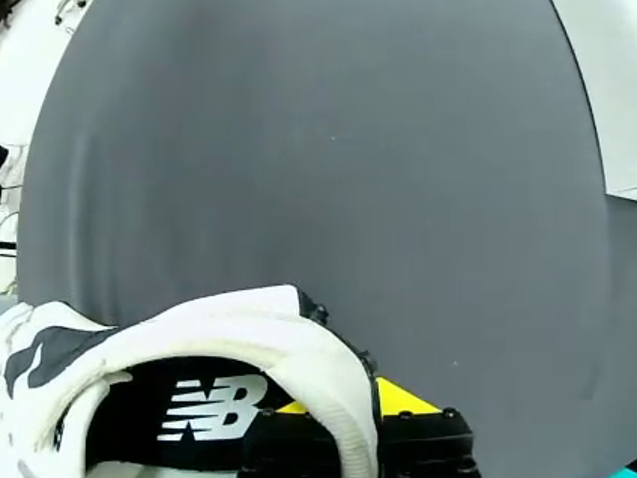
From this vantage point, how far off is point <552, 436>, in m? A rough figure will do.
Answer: Maybe 0.21 meters.
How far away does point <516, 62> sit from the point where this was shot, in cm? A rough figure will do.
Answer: 24 centimeters from the camera.
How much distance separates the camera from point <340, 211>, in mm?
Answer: I'd say 237 millimeters.
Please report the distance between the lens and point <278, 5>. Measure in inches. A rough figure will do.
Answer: Close to 10 inches.
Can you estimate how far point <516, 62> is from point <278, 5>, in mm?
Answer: About 250 millimeters apart.
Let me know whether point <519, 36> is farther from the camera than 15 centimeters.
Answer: Yes.
